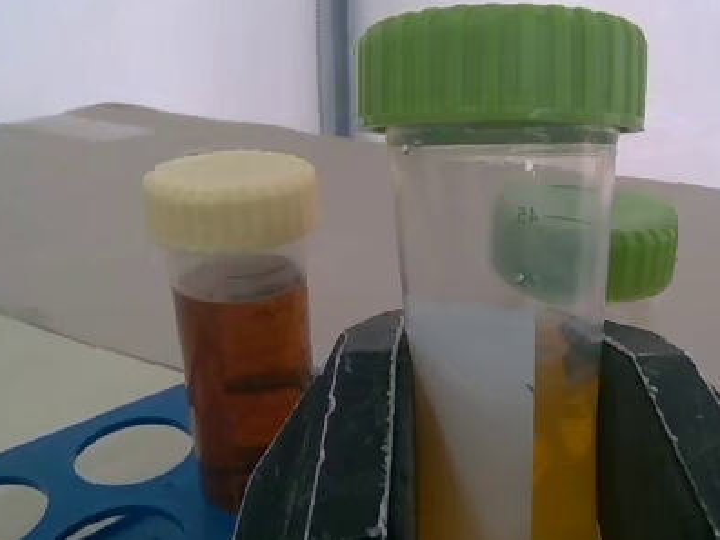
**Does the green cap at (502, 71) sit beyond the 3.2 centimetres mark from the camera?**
Yes.

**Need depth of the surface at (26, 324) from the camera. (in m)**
0.330 metres.

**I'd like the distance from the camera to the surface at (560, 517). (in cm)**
7.9 centimetres.

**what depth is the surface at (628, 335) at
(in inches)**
3.2 inches.

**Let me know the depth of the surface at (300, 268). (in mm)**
148 millimetres.

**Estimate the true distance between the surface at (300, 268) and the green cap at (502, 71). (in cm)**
8.7 centimetres.

